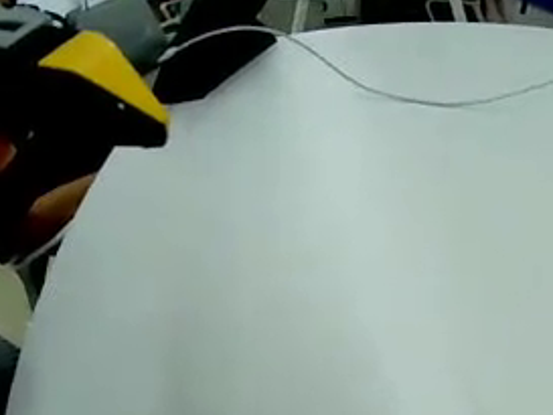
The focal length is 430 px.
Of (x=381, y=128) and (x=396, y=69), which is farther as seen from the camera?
(x=396, y=69)

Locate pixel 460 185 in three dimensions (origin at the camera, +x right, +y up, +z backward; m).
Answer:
(0.102, 0.016, -0.228)

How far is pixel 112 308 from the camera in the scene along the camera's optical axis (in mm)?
207

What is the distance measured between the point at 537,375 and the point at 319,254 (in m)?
0.113

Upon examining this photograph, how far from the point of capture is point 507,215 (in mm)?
199

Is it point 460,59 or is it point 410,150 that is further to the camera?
point 460,59

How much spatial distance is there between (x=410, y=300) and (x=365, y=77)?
11.33 inches

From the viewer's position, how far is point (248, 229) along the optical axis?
0.757 ft

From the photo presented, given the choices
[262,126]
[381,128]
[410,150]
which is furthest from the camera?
[262,126]

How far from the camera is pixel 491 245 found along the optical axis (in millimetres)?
183

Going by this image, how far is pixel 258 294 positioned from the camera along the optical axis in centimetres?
18.9

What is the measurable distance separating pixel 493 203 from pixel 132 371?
19.8cm

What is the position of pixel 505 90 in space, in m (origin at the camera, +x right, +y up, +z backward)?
(0.195, 0.120, -0.345)

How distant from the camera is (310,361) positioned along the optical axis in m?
0.154

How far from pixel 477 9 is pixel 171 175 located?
2249mm

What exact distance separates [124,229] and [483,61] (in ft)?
1.282

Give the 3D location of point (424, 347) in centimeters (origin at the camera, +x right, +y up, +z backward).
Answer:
(5.5, -5.2, -14.7)

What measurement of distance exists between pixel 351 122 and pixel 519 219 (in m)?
0.155

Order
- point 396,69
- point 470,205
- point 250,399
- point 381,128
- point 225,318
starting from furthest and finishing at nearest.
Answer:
1. point 396,69
2. point 381,128
3. point 470,205
4. point 225,318
5. point 250,399

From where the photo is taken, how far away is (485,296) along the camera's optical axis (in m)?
0.159

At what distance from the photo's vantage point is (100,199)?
0.310 m

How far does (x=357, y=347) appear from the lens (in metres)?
0.154

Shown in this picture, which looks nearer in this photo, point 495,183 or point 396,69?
point 495,183
